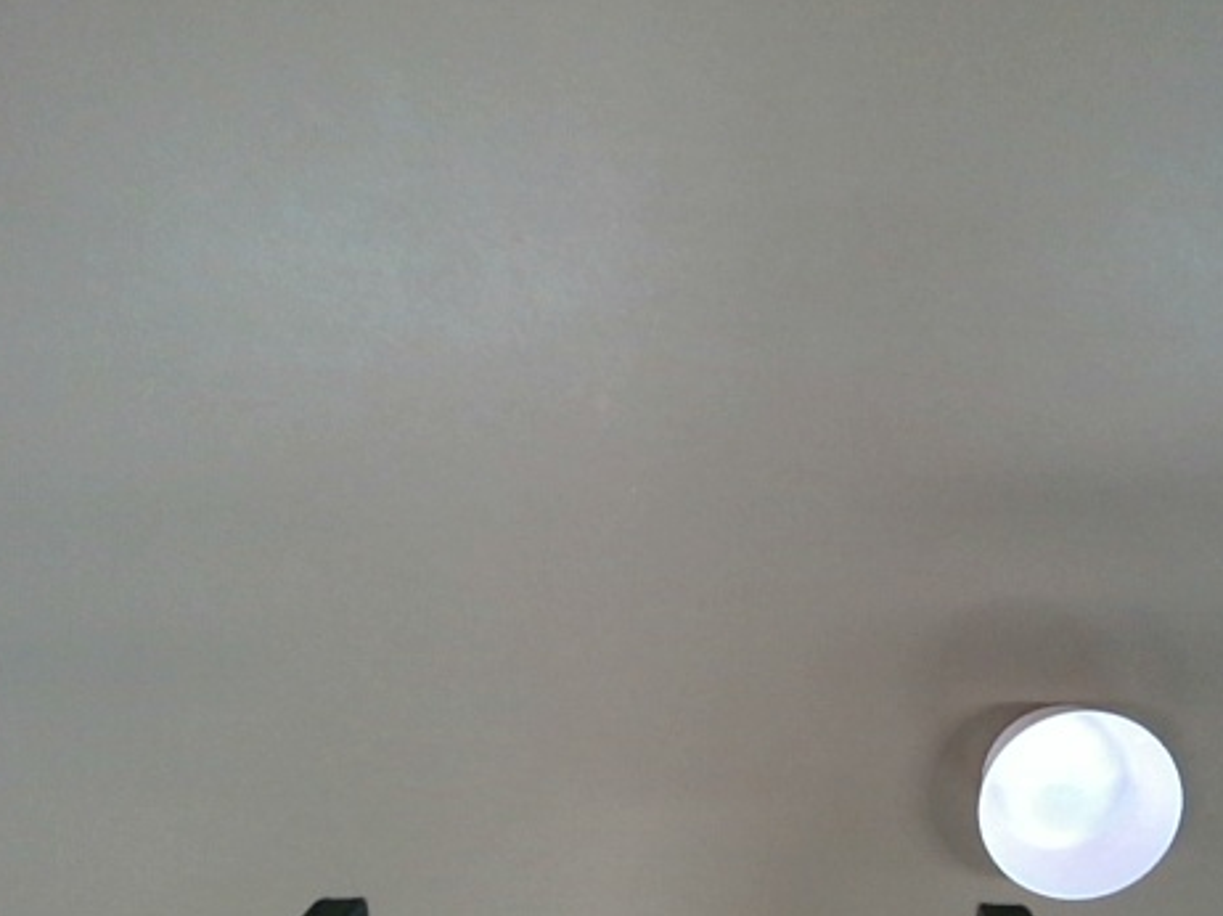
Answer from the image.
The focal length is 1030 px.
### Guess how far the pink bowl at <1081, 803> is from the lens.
649 millimeters

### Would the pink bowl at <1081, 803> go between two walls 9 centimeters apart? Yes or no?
no

